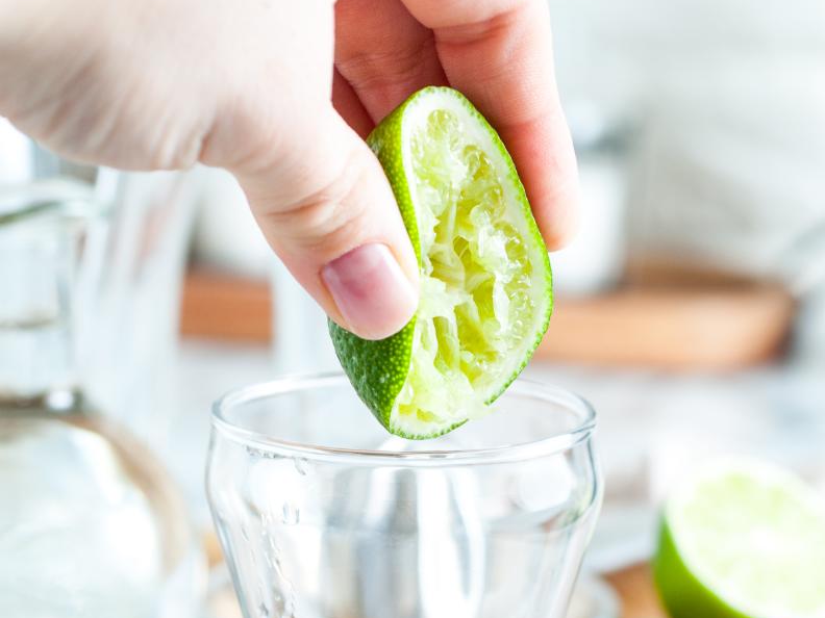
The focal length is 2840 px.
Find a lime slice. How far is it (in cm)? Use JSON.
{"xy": [453, 272], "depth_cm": 50.2}
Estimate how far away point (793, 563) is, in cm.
76.3
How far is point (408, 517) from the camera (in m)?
0.52
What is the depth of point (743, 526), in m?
0.78
